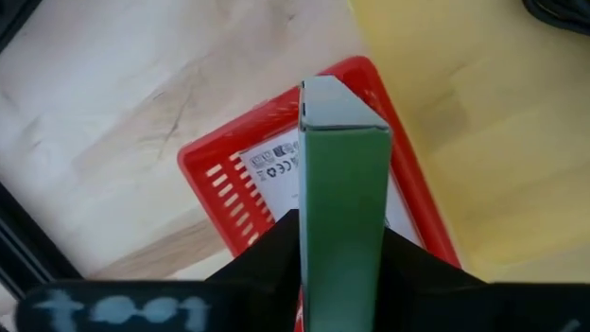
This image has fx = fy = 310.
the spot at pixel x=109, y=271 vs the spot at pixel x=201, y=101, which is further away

The spot at pixel x=109, y=271.

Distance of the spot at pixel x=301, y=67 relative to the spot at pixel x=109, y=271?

277 millimetres or so.

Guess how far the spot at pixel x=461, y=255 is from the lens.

The depth is 209 millimetres.

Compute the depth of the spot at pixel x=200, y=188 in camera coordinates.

About 180 millimetres.

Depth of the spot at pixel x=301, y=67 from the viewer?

I'd estimate 189 millimetres.

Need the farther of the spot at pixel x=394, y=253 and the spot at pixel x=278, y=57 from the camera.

The spot at pixel x=278, y=57, by depth.

